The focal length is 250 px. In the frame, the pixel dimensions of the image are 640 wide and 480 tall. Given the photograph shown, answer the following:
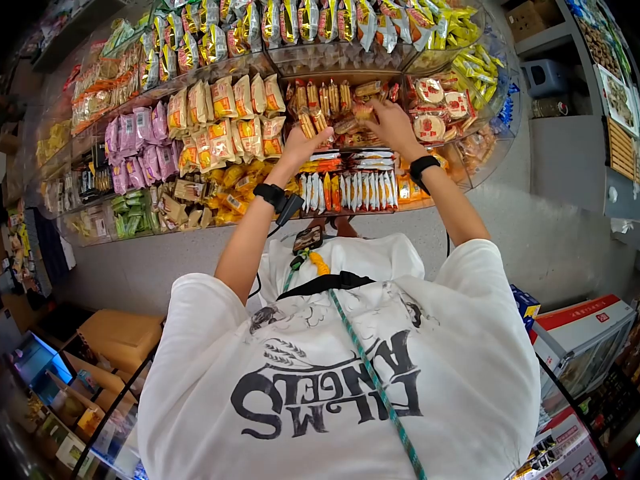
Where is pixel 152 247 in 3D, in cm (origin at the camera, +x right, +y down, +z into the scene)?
(-135.0, 3.9, 165.3)

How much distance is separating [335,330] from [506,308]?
21.6 cm

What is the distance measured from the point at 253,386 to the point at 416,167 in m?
0.45

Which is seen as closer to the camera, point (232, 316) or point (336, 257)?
point (232, 316)

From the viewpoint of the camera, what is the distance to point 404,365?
224 millimetres

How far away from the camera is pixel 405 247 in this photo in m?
0.57

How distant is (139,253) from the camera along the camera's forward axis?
167.8 cm

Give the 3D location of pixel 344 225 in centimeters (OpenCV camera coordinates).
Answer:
(13.3, -7.8, 133.9)

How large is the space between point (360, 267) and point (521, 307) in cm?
174.4

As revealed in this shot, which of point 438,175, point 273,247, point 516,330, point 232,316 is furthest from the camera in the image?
point 273,247

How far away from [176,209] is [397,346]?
78.4cm

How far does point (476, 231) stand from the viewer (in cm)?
36.5

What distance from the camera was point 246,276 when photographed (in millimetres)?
410

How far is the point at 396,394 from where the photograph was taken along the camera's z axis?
0.20m

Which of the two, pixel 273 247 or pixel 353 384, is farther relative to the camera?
pixel 273 247

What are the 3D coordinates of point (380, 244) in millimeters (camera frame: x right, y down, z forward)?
(150, 10, 601)

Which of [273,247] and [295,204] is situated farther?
[273,247]

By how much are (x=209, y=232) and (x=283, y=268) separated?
1.38 m

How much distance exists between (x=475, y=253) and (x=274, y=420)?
13.81 inches

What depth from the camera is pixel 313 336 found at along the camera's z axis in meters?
0.27

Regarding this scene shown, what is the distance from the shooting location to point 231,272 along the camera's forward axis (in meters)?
0.39

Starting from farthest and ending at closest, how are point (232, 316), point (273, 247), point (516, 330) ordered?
point (273, 247) → point (232, 316) → point (516, 330)

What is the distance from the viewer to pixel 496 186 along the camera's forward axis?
1.45m
